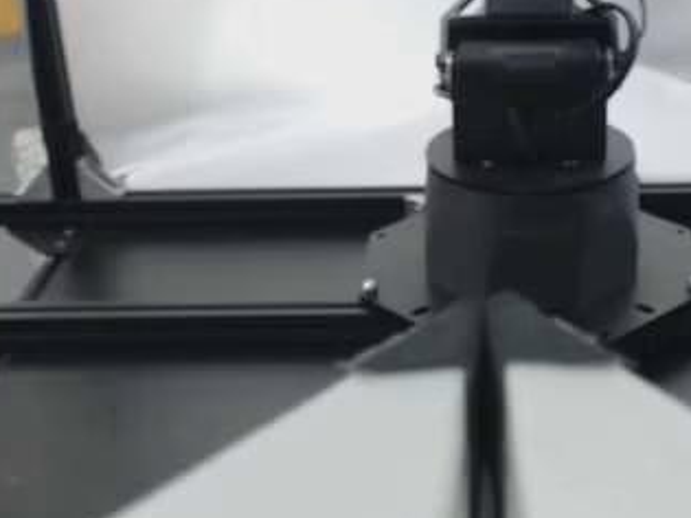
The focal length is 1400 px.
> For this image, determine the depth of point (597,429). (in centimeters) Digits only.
8.6
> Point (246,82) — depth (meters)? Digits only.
1.123
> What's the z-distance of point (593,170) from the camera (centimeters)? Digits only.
67.4
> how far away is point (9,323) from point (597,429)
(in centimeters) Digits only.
76.8
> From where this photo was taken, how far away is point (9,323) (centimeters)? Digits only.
82.4
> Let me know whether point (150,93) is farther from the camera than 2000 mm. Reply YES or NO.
NO
